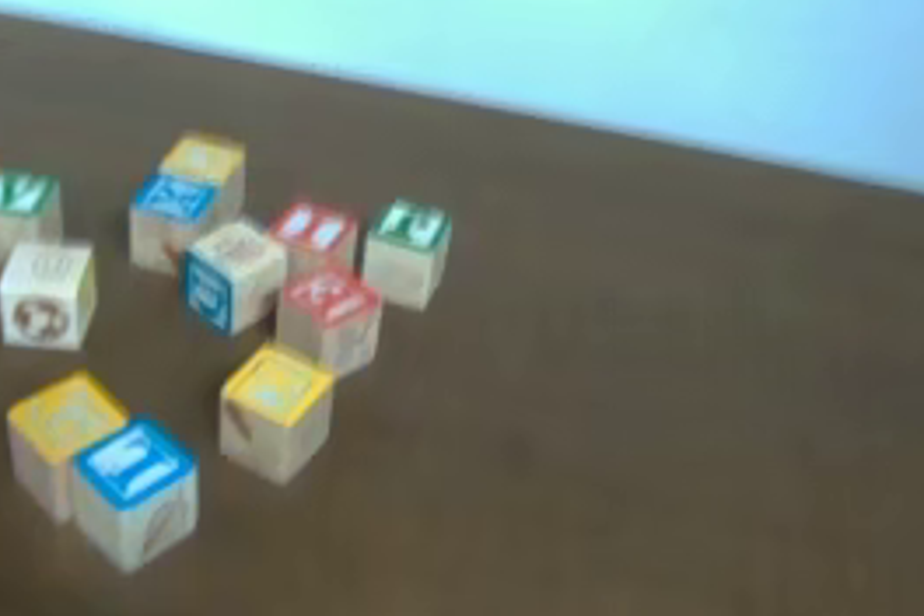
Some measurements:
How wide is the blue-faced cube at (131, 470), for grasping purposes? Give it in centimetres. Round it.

roughly 4 cm

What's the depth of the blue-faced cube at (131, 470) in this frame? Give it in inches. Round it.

roughly 14 in

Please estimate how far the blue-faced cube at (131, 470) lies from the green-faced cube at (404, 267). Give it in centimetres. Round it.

roughly 16 cm

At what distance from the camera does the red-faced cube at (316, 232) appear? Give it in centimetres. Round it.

roughly 48 cm

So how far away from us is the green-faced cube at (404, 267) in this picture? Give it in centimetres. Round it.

roughly 48 cm

